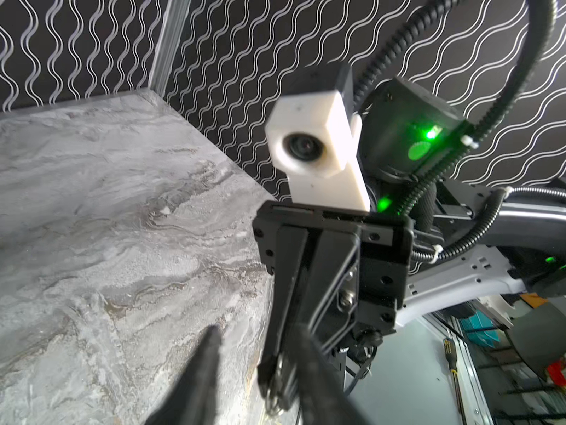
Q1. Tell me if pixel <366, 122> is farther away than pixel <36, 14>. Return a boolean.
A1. false

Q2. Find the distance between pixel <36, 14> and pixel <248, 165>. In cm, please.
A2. Roughly 54.3 cm.

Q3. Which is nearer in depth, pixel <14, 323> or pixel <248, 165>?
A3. Pixel <14, 323> is nearer the lens.

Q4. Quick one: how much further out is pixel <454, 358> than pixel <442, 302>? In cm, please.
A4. Pixel <454, 358> is 36.0 cm farther back.

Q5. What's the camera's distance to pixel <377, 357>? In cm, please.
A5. It's roughly 60.6 cm from the lens.

